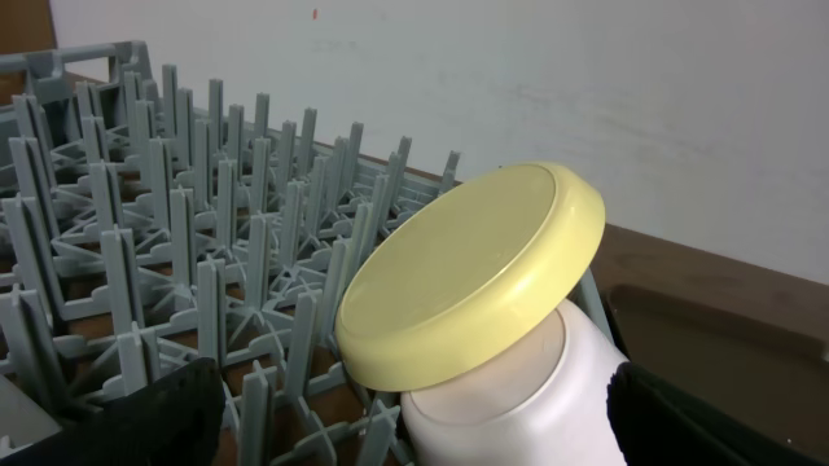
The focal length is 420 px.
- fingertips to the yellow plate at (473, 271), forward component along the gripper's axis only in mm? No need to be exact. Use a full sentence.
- The gripper's remaining advance to be level with the yellow plate is 104 millimeters.
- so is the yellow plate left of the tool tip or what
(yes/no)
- no
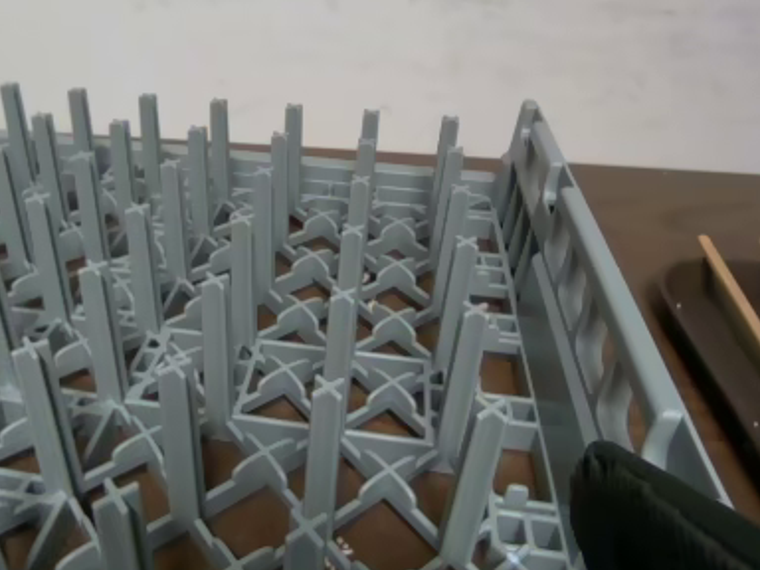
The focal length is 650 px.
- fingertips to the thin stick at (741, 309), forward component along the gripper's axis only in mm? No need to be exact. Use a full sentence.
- The gripper's remaining advance to be level with the thin stick at (741, 309) is 252 millimeters.
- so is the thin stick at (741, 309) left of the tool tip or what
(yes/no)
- no
